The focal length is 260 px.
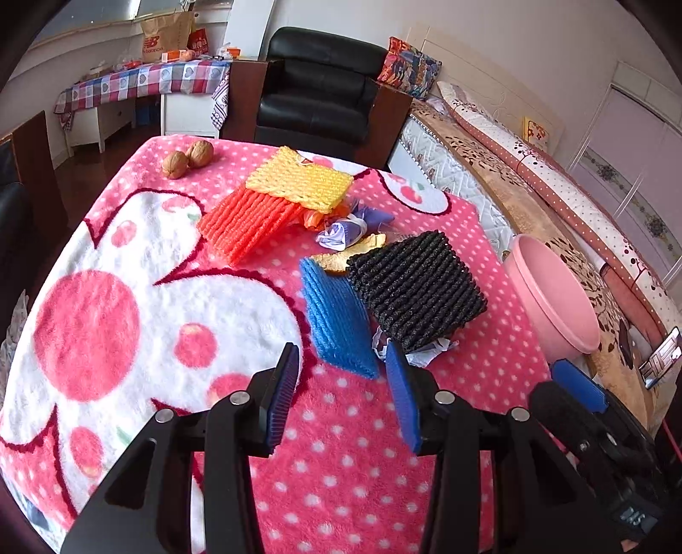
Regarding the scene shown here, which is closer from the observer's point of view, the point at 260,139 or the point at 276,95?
the point at 276,95

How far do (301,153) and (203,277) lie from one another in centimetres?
22.8

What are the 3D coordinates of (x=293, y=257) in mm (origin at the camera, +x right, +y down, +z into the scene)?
(-42, -21, 219)

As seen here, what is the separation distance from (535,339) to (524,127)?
7.575ft

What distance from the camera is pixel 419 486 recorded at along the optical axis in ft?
0.405

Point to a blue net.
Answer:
[337,315]

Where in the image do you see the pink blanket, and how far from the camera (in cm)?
(341, 469), 12.3 cm

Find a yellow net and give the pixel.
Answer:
(299, 179)

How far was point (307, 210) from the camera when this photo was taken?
0.686ft

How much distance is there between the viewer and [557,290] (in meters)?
0.371

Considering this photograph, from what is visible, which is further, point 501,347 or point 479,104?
point 479,104

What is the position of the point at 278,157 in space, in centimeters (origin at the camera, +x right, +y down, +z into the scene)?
(-5.7, -11.2, 21.1)

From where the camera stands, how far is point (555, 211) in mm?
630

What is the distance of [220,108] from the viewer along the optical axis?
3.187 ft

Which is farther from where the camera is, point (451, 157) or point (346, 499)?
point (451, 157)

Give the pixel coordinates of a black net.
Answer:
[418, 290]

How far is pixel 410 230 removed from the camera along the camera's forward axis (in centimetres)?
30.1

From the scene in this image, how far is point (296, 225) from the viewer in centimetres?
24.5

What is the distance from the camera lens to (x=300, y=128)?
112.2 cm

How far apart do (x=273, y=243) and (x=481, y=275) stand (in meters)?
0.238

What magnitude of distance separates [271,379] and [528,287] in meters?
0.310
